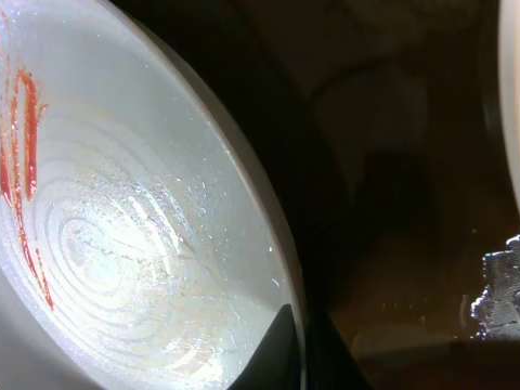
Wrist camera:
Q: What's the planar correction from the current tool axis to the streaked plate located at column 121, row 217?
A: left by 5.9cm, up by 1.6cm
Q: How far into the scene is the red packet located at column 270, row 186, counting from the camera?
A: not in view
